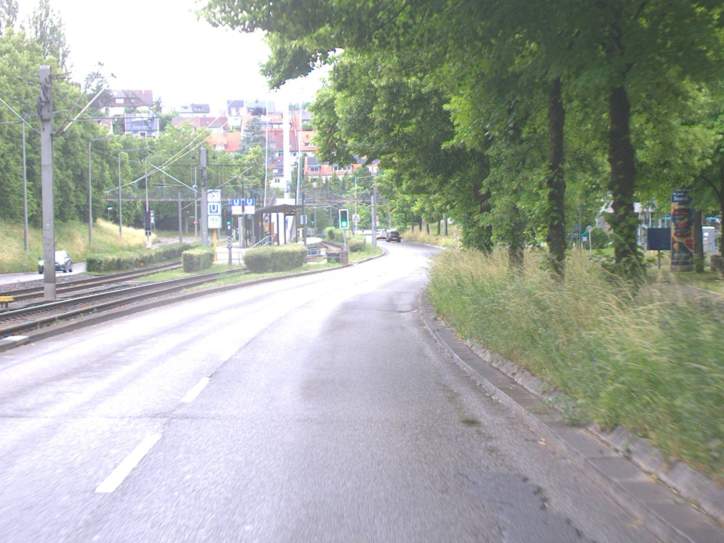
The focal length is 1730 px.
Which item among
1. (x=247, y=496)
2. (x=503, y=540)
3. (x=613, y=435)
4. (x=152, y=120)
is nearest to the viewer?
(x=503, y=540)

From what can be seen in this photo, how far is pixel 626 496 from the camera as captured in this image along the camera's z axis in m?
10.7

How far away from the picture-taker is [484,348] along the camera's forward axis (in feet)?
83.1

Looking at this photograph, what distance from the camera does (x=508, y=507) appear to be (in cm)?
1064

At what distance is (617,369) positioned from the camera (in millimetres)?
12532

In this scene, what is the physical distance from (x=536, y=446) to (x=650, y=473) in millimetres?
2840

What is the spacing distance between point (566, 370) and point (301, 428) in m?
3.19

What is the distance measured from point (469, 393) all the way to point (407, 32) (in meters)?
4.58

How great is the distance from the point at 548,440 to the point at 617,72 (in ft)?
15.4

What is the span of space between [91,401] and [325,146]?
37373 mm

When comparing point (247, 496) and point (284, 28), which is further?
point (284, 28)

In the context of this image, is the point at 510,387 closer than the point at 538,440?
No

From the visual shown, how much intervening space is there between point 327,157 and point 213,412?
3800 centimetres

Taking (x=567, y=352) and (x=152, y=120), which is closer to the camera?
(x=567, y=352)

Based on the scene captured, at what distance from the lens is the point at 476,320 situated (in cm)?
2860

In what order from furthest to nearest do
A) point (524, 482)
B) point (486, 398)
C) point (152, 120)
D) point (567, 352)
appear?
point (152, 120), point (486, 398), point (567, 352), point (524, 482)

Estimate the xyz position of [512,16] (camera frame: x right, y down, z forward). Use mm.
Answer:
(1608, -2713, 18518)

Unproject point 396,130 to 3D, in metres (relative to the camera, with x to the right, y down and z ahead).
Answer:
(0.86, -3.45, 42.46)

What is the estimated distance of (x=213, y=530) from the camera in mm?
9522

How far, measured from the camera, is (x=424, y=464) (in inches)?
497

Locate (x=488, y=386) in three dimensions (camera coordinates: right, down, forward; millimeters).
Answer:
(1444, 1303, 19669)

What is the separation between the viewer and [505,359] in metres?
21.5

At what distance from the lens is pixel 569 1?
16711 mm
